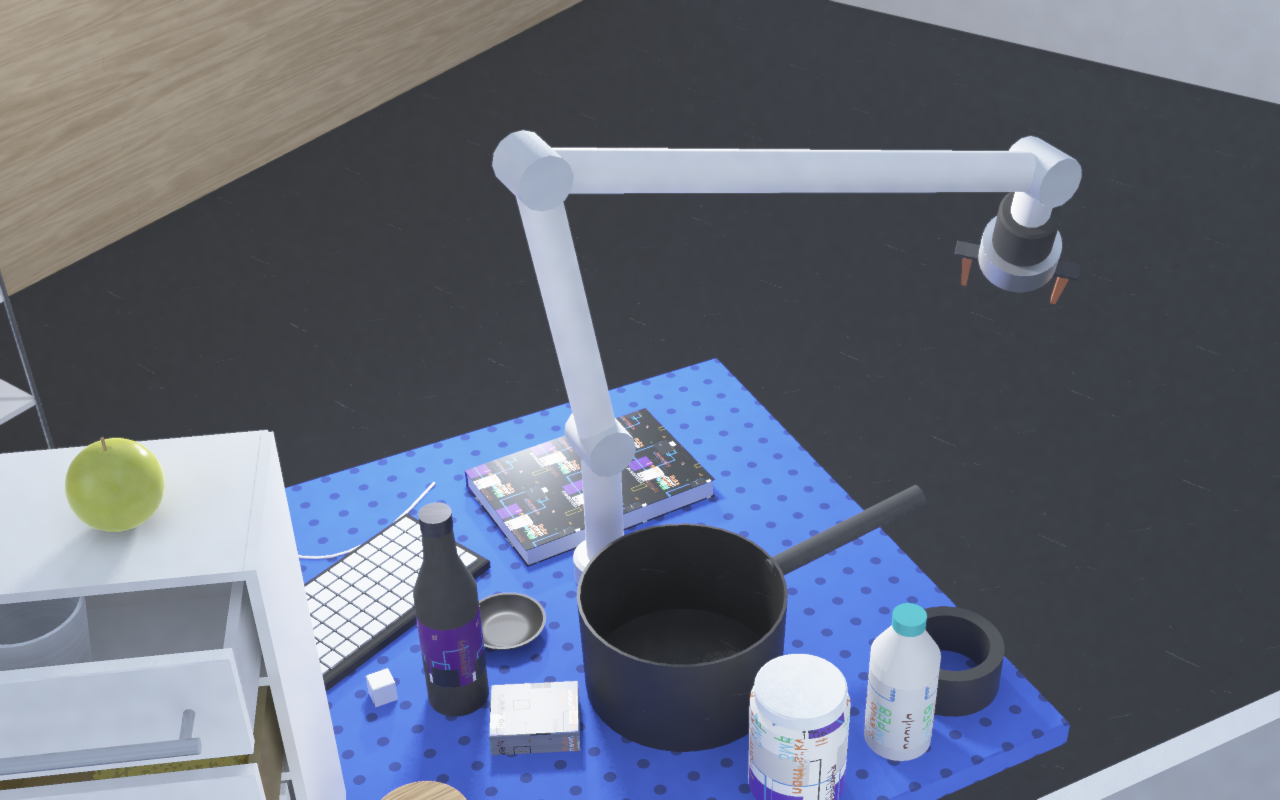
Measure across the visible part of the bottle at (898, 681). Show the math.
Real size: about 6.1 cm
Opposite edges: (868, 678), (937, 685)
Apparent size = sqrt((937 - 868)^2 + (685 - 678)^2) = 69 px
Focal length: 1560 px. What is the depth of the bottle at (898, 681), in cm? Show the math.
Depth = focal length * real size / apparent size = 1560 * 6.1 / 69 = 137.9 cm
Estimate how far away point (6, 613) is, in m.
1.094
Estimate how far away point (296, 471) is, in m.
3.019
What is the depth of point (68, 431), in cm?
314.5
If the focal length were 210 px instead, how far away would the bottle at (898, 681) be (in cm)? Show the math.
Depth = focal length * real size / apparent size = 210 * 6.1 / 69 = 18.6 cm
